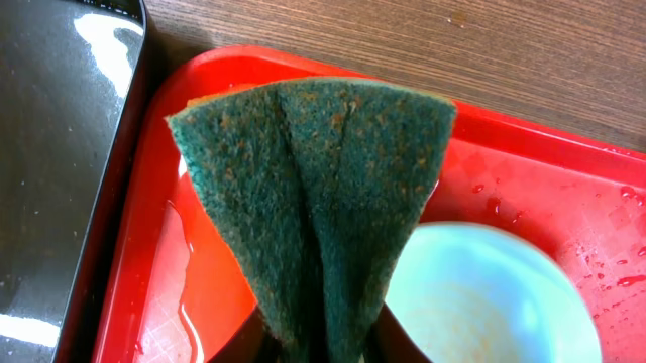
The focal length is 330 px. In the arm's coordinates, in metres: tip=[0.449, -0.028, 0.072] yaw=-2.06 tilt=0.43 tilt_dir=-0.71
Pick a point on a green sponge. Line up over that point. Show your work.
Green sponge: at (313, 151)
Going straight down, the gripper lands at: (321, 298)
Error right in the image ≈ -0.004 m
Error up in the image ≈ 0.041 m
Image right, in the arm's axes = (cos(yaw), sin(yaw)) = (cos(-2.06), sin(-2.06)) = (-0.470, -0.883)
Image up, in the arm's axes = (-sin(yaw), cos(yaw)) = (0.883, -0.470)
Move = error right × image right + error up × image up = -0.004 × (-0.470, -0.883) + 0.041 × (0.883, -0.470) = (0.038, -0.016) m
Target = tip + move = (0.449, -0.028) + (0.038, -0.016) = (0.487, -0.044) m
Length of the move = √(0.038² + (-0.016)²) = 0.041 m
Lined up before the move (within 0.02 m)? 0.041 ≥ 0.02, so no
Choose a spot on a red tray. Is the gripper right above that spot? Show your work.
Red tray: at (539, 182)
Going straight down, the gripper lands at: (321, 298)
Error right in the image ≈ 0.133 m
Error up in the image ≈ 0.031 m
Image right, in the arm's axes = (cos(yaw), sin(yaw)) = (cos(-2.06), sin(-2.06)) = (-0.470, -0.883)
Image up, in the arm's axes = (-sin(yaw), cos(yaw)) = (0.883, -0.470)
Move = error right × image right + error up × image up = 0.133 × (-0.470, -0.883) + 0.031 × (0.883, -0.470) = (-0.035, -0.132) m
Target = tip + move = (0.449, -0.028) + (-0.035, -0.132) = (0.414, -0.160) m
Length of the move = √((-0.035)² + (-0.132)²) = 0.137 m
Lined up (within 0.02 m)? 0.137 ≥ 0.02, so no
